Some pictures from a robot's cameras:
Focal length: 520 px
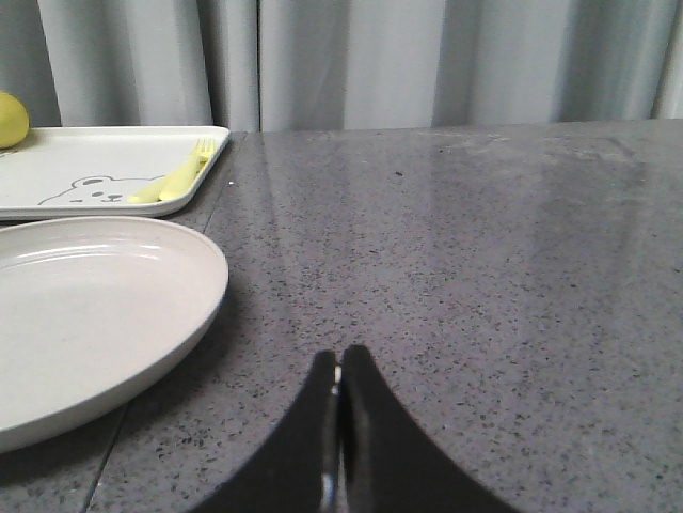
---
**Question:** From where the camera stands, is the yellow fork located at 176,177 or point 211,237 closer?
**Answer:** Point 211,237 is nearer.

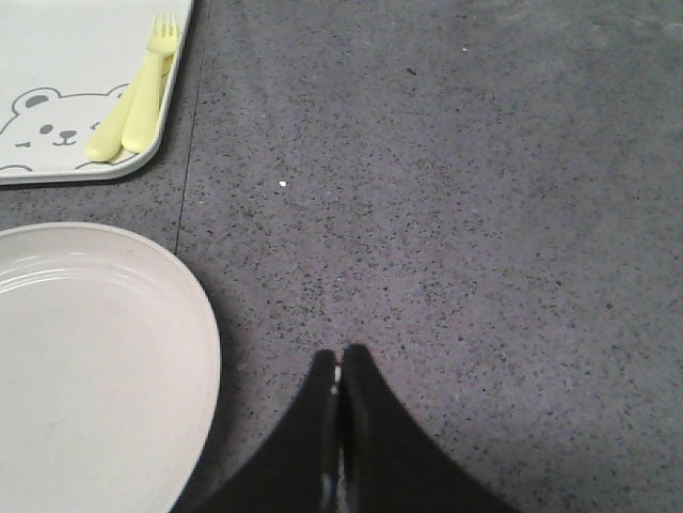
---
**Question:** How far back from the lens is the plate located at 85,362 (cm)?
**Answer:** It's about 27.0 cm away.

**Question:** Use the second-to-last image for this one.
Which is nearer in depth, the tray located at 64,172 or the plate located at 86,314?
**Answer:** The plate, by the look of it.

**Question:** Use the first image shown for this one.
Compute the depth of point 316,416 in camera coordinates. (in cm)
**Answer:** That's 8.4 cm.

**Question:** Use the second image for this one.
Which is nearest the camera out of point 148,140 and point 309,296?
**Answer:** Point 309,296 is closest.

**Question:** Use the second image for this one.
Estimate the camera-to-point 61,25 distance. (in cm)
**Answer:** I'd estimate 47.2 cm.

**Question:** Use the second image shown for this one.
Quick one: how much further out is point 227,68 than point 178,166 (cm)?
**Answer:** Something like 7.3 cm.

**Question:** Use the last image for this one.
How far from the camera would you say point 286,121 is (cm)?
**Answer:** The camera is 38.9 cm from point 286,121.

